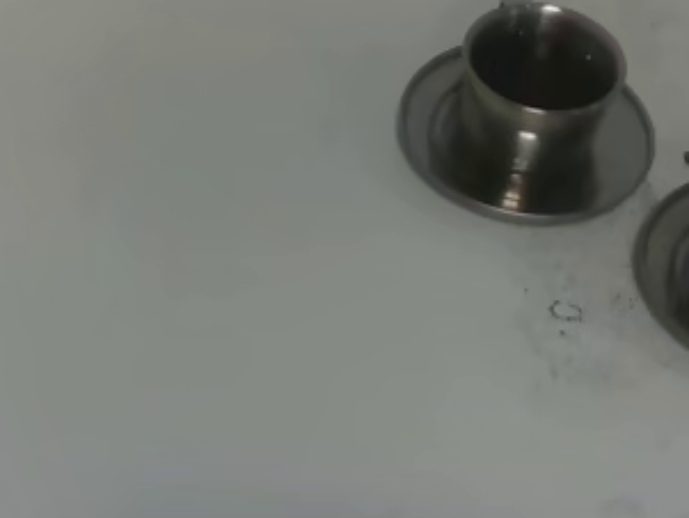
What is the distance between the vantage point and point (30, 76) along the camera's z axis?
1.734 ft

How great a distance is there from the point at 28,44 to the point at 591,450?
267mm

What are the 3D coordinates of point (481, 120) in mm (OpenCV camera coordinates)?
(48, -49, 499)

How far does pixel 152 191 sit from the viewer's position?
0.49 metres

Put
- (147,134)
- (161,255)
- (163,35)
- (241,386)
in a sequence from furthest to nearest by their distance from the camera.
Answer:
(163,35) > (147,134) > (161,255) > (241,386)

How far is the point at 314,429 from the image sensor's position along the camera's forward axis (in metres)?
0.43

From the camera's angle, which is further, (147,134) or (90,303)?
(147,134)

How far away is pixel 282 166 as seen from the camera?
0.51 meters

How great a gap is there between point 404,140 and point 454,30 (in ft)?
0.24

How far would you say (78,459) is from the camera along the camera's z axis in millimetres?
414

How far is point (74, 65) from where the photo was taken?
1.755 feet

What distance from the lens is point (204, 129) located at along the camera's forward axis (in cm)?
51.8

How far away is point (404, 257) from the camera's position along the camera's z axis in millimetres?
484

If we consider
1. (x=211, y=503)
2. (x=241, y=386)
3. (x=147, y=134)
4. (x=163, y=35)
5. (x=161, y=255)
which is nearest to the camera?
(x=211, y=503)

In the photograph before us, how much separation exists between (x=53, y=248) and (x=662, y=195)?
0.724 feet

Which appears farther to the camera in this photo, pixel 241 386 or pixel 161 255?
pixel 161 255

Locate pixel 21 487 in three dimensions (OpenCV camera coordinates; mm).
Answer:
(-96, 67, 405)

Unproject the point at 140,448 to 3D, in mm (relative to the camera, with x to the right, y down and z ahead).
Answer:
(-62, 57, 419)

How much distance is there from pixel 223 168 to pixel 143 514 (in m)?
0.15

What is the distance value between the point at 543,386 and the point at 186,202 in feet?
0.46

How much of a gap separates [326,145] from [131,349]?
0.395ft

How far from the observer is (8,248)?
469mm
